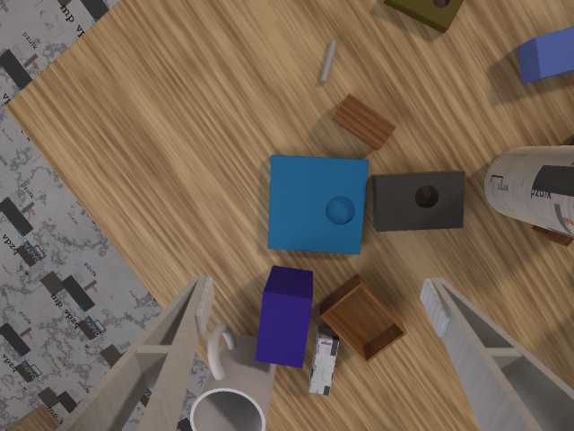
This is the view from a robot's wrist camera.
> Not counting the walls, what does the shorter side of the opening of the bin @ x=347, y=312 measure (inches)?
1.9 in.
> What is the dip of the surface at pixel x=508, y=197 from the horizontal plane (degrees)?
90°.
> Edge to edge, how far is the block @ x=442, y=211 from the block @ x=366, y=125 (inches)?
0.9 in.
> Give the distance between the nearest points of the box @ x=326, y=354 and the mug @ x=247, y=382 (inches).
1.5 in.
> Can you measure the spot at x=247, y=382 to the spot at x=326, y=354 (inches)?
3.4 in.
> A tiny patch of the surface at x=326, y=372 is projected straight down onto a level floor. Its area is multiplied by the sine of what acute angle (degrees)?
90°.
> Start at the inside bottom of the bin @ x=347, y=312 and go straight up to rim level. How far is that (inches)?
0.9 in.
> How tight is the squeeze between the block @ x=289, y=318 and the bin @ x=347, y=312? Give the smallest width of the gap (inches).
0.5 in.
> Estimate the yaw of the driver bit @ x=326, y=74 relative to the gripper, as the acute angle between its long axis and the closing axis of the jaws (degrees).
76°.
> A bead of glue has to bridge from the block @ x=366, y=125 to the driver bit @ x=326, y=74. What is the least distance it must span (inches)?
0.9 in.
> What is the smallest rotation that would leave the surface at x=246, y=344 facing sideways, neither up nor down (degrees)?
0°.
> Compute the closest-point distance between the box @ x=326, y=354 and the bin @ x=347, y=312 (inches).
0.2 in.
